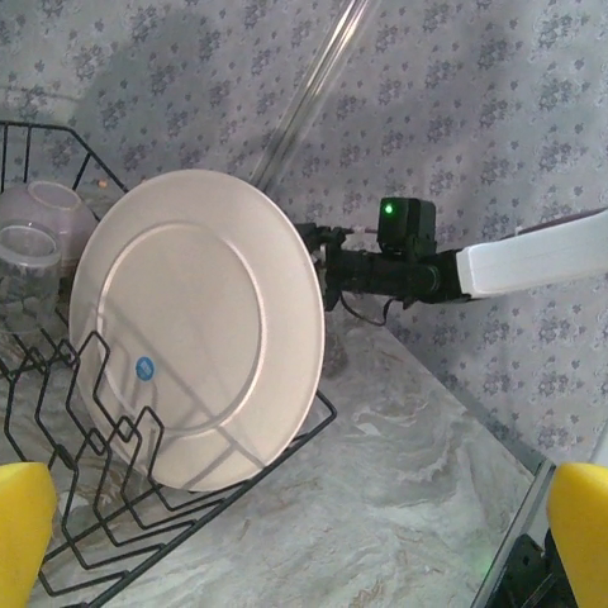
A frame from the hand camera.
Lining my fingers up with the white plate at 195,284 takes a sideways move of 0.08 m to the left.
